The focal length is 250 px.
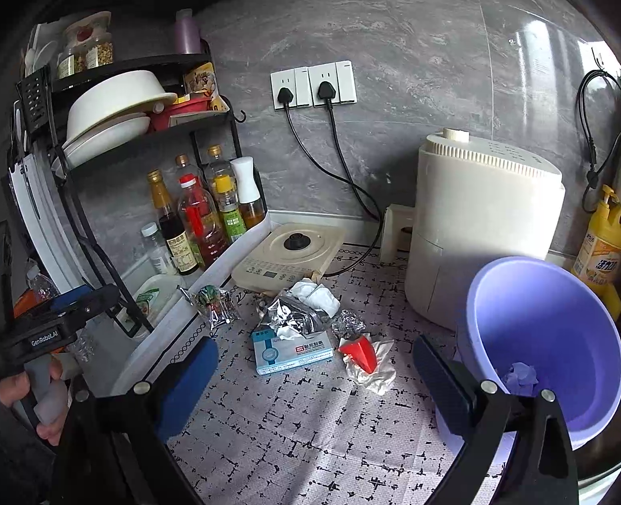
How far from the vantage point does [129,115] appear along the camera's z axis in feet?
0.85

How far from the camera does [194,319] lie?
40.4cm

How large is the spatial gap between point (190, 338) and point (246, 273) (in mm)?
163

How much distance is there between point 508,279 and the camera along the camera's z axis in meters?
0.19

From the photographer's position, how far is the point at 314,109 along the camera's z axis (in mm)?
438

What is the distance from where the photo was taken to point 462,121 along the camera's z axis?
333 mm

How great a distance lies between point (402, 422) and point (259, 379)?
0.19 m

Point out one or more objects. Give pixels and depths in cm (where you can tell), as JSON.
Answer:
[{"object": "purple bucket", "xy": [554, 324]}, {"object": "crumpled foil bag", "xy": [292, 318], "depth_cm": 30.5}]

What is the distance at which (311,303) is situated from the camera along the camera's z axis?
13.59 inches

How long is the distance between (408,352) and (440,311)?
0.241 ft

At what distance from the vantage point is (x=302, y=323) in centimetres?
30.0

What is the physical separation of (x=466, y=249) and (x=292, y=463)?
312mm

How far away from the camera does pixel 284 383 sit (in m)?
0.29

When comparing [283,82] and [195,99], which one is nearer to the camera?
[195,99]

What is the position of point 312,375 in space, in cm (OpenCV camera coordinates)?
(0.2, 16.2, 29.4)

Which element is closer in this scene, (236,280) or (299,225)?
(236,280)

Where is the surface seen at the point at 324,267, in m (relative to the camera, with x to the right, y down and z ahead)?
(0.026, 0.027, 0.452)

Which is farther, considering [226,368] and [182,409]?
[226,368]
